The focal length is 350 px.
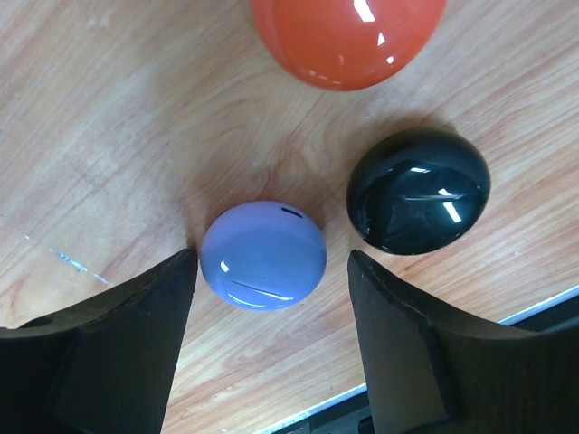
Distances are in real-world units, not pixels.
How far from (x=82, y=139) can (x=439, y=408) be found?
0.424 ft

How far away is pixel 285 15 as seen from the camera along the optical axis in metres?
0.087

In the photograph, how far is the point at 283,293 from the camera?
0.131m

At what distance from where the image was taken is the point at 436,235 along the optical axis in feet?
0.406

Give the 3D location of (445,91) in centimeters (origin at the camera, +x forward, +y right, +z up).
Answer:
(11.7, 5.3, 4.1)

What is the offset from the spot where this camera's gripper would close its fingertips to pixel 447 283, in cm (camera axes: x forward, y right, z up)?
(2.3, 8.5, -1.4)

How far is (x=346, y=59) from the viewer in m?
0.092

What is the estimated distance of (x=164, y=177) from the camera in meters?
0.130

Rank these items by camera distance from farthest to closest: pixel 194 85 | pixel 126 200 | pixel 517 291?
pixel 517 291, pixel 126 200, pixel 194 85

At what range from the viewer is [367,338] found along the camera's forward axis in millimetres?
116

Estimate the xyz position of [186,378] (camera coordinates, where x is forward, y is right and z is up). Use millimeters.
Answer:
(209, -60, -98)

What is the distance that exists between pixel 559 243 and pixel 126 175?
0.621ft

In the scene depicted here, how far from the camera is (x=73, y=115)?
11.5cm

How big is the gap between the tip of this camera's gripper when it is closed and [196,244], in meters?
0.033

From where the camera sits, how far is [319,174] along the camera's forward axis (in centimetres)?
13.3

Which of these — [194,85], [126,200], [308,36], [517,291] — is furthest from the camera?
[517,291]

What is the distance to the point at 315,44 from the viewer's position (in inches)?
3.53

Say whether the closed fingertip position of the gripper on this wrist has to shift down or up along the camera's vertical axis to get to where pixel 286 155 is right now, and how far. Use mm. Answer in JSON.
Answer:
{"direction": "up", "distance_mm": 41}

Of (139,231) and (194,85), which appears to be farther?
(139,231)

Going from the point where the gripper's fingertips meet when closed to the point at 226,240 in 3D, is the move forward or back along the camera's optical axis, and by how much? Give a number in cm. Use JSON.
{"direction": "back", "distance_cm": 2.3}

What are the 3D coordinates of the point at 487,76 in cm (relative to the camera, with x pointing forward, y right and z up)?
(11.4, 6.6, 4.5)

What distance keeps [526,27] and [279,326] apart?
0.525 feet

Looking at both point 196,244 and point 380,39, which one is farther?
point 196,244

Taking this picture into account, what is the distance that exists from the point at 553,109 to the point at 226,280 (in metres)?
0.131

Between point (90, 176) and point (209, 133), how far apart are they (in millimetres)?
48

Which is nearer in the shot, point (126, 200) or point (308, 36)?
point (308, 36)
